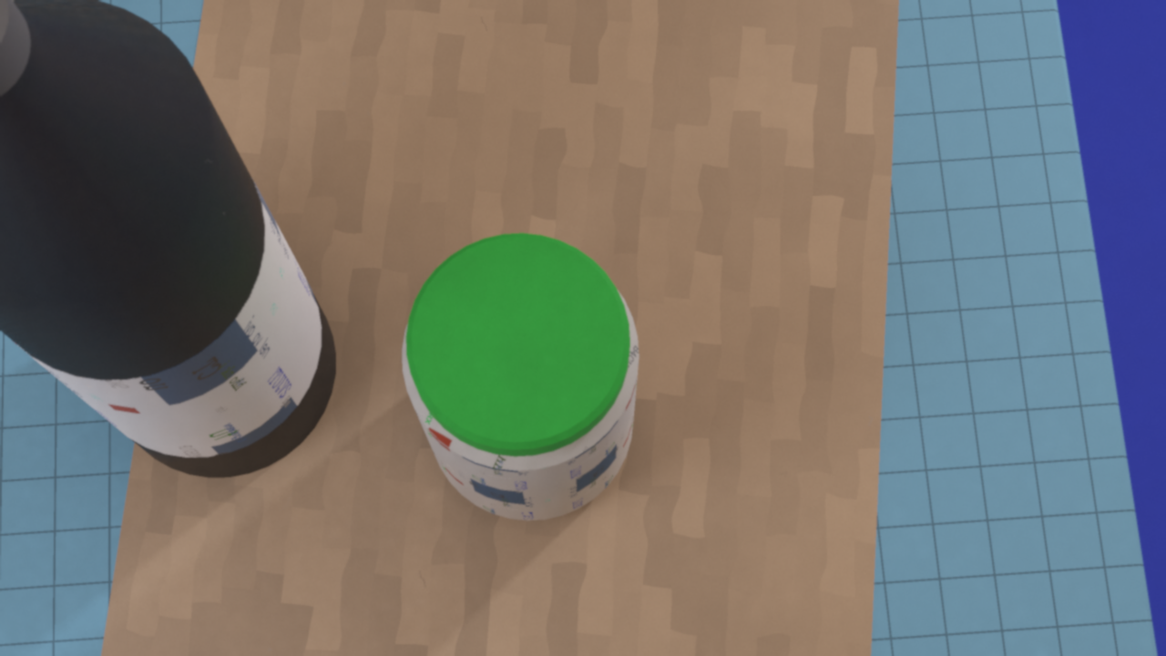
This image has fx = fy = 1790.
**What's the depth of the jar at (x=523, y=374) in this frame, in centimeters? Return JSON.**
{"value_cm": 56.6}

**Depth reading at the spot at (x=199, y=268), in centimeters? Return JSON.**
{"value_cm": 49.1}

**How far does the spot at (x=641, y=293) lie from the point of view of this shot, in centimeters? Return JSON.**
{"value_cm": 70.2}

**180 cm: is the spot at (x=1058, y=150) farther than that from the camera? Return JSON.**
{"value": false}

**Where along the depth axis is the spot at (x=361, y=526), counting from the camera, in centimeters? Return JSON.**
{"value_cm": 67.8}

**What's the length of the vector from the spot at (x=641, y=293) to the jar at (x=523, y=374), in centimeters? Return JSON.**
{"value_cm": 14.5}

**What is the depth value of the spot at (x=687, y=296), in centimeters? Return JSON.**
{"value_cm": 70.2}

